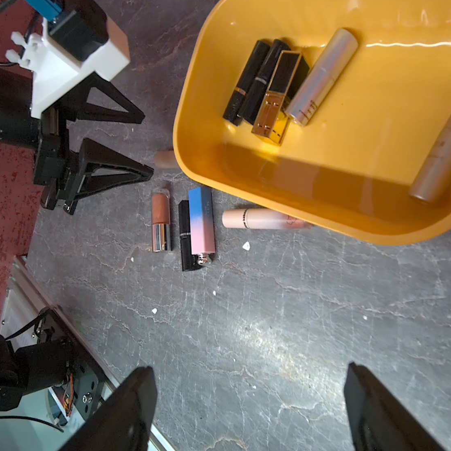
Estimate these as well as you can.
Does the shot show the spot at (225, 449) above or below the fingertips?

Below

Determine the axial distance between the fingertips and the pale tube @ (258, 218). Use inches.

6.9 inches

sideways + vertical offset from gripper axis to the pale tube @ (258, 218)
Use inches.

Right by 0.4 inches; down by 0.9 inches

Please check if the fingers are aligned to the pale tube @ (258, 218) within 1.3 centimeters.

No

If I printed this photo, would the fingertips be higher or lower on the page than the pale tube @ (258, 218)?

Lower

